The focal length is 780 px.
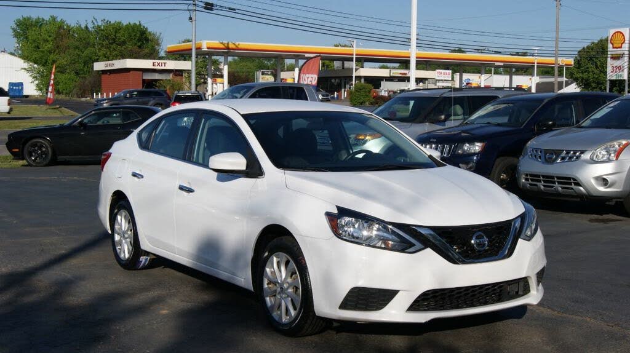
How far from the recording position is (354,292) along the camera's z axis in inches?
189

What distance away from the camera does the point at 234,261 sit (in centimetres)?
577

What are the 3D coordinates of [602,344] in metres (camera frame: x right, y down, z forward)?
(1.91, 1.12, 5.16)

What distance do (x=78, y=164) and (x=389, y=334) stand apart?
633 inches

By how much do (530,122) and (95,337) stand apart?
30.0ft

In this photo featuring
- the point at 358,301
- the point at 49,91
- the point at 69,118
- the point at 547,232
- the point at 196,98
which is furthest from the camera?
the point at 49,91

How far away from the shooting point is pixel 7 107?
160 ft

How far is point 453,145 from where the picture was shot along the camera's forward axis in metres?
12.3

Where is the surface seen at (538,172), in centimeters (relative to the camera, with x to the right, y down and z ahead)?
(316, -6, 1102)

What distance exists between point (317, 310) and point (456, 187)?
1342 mm

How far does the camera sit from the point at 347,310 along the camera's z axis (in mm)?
4840

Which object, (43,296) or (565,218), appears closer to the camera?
(43,296)

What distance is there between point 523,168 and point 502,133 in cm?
121

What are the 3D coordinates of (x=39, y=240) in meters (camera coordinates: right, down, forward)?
(-3.17, 0.73, 8.94)

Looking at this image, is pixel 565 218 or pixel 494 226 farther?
pixel 565 218

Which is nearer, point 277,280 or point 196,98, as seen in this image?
point 277,280

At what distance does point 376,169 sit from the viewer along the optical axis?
5.80 meters

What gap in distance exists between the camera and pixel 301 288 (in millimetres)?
5059

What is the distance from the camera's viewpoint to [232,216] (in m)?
5.74

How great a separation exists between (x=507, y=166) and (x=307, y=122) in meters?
6.72

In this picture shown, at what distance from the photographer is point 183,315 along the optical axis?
19.2ft

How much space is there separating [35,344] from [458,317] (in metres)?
2.82

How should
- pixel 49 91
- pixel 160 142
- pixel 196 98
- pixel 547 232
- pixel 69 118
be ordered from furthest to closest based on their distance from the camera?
1. pixel 49 91
2. pixel 69 118
3. pixel 196 98
4. pixel 547 232
5. pixel 160 142
